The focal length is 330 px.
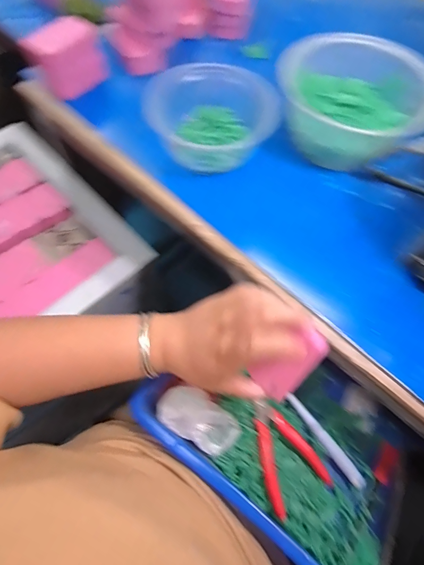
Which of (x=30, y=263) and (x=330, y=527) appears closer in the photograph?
(x=330, y=527)

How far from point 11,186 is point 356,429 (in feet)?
2.252

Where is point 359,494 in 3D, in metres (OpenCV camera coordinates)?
(0.159, 0.228, 0.355)

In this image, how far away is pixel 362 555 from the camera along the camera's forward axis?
1.102ft

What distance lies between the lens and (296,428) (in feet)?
1.252

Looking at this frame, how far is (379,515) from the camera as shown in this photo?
35.5 cm

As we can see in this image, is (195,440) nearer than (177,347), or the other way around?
(177,347)

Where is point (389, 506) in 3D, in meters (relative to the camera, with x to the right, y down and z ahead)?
(0.191, 0.242, 0.354)

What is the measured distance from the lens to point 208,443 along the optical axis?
1.134ft

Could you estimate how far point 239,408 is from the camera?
384mm

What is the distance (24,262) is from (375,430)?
55.9 centimetres

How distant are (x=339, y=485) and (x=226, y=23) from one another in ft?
2.091

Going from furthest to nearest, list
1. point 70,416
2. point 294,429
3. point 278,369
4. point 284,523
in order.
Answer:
point 70,416
point 294,429
point 284,523
point 278,369

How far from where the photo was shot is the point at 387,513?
35.4cm

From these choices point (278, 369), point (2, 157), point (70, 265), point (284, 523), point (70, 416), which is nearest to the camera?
point (278, 369)

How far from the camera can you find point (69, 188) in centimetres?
57.1

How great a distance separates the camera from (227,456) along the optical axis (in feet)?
1.165

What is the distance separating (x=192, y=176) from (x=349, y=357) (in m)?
0.268

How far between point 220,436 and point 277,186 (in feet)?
0.976

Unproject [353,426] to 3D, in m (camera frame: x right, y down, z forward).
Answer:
(0.166, 0.169, 0.387)

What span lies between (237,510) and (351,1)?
2.483ft

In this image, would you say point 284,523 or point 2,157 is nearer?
point 284,523

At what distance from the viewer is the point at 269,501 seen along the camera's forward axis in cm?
33.8
